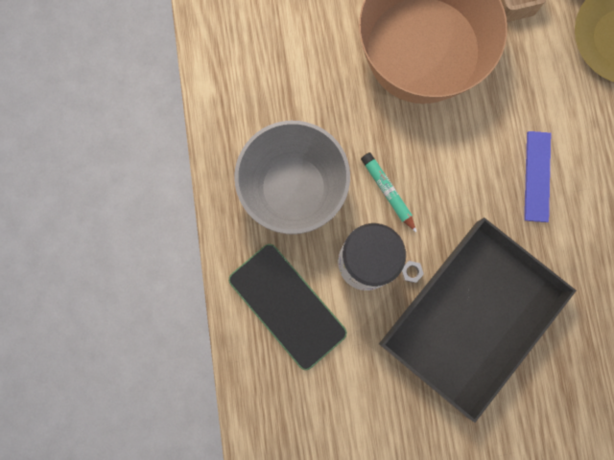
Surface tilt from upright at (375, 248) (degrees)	90
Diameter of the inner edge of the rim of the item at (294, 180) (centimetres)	13.4
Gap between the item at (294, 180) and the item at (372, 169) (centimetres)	4.1
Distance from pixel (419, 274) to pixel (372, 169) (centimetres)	15.3
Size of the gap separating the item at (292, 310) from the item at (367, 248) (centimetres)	4.0
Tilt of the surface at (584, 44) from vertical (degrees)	68
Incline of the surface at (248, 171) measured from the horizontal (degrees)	67
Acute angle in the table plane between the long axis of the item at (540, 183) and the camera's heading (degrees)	5
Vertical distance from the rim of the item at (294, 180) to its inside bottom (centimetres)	6.5
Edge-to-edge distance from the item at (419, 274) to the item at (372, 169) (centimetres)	4.0
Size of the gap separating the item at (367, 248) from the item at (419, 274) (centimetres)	0.9
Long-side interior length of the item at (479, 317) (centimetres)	20.4
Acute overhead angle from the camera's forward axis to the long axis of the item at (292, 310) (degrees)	40
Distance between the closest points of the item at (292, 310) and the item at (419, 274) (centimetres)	10.0
